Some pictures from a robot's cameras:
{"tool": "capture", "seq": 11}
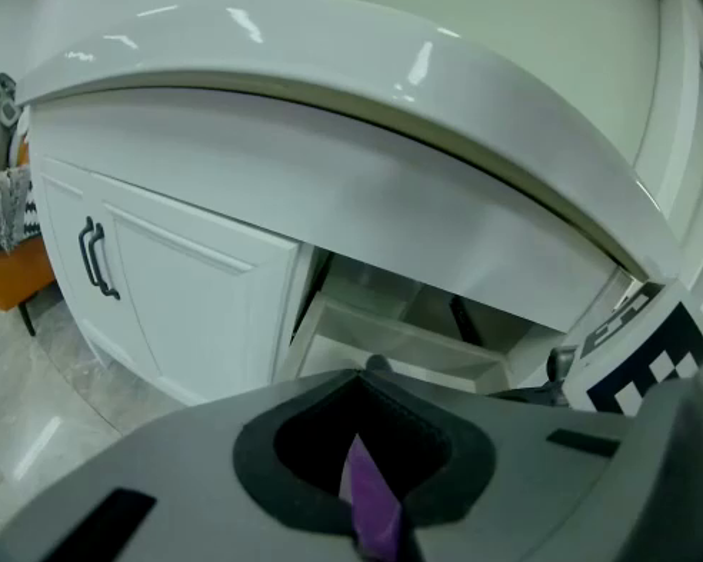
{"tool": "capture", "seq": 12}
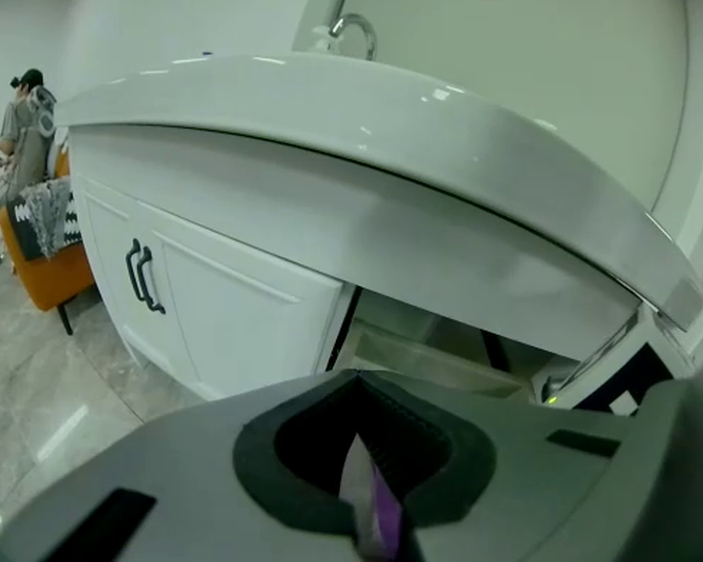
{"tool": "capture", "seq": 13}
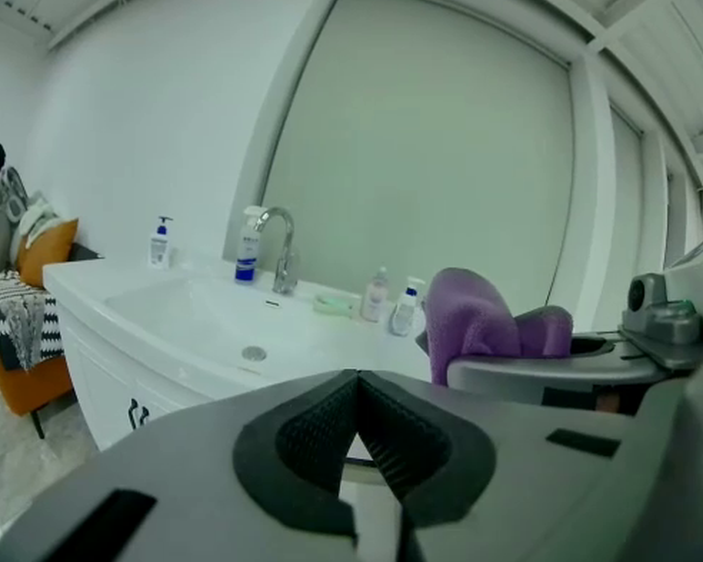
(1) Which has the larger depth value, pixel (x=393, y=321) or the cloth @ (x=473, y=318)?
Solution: In terms of distance to the camera, between pixel (x=393, y=321) and the cloth @ (x=473, y=318) the larger belongs to pixel (x=393, y=321).
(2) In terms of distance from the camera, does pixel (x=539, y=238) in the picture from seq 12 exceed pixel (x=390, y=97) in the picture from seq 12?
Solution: yes
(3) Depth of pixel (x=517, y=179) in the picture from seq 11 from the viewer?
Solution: Pixel (x=517, y=179) in the picture from seq 11 has a depth from the camera of 9.9 cm.
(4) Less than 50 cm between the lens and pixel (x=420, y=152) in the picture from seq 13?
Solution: no
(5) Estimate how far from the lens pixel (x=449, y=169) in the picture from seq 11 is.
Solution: Pixel (x=449, y=169) in the picture from seq 11 lies at roughly 11.6 cm from the camera.
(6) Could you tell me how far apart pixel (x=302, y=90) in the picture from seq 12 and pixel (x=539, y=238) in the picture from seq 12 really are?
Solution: The real-world distance between pixel (x=302, y=90) in the picture from seq 12 and pixel (x=539, y=238) in the picture from seq 12 is approximately 17.1 cm.
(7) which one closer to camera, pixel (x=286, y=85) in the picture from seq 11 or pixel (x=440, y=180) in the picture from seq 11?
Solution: Between pixel (x=286, y=85) in the picture from seq 11 and pixel (x=440, y=180) in the picture from seq 11, the lens is nearest to pixel (x=286, y=85) in the picture from seq 11.
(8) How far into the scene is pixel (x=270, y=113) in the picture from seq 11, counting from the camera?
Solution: The depth of pixel (x=270, y=113) in the picture from seq 11 is 11.0 cm.
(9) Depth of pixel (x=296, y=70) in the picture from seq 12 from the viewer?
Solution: Looking through the camera, pixel (x=296, y=70) in the picture from seq 12 is about 7.8 cm away.
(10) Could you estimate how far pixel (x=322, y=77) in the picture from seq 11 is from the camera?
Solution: Pixel (x=322, y=77) in the picture from seq 11 appears at a camera distance of 7.2 cm.
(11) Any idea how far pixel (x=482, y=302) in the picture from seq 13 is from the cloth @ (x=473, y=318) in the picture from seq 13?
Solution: The distance from pixel (x=482, y=302) in the picture from seq 13 to the cloth @ (x=473, y=318) in the picture from seq 13 is 1.3 cm.
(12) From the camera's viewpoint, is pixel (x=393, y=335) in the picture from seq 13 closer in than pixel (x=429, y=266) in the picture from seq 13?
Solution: yes
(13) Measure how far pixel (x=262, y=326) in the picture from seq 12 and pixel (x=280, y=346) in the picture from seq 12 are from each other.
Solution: Pixel (x=262, y=326) in the picture from seq 12 and pixel (x=280, y=346) in the picture from seq 12 are 3.3 cm apart.
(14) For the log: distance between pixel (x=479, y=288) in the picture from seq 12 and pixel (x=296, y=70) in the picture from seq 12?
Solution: Measured in 3D, the distance from pixel (x=479, y=288) in the picture from seq 12 to pixel (x=296, y=70) in the picture from seq 12 is 18.2 cm.
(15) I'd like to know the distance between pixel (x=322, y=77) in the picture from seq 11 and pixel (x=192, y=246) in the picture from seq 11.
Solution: From pixel (x=322, y=77) in the picture from seq 11 to pixel (x=192, y=246) in the picture from seq 11 it is 17.6 cm.
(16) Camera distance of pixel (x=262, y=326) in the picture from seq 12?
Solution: The camera sees pixel (x=262, y=326) in the picture from seq 12 at a depth of 23.6 cm.
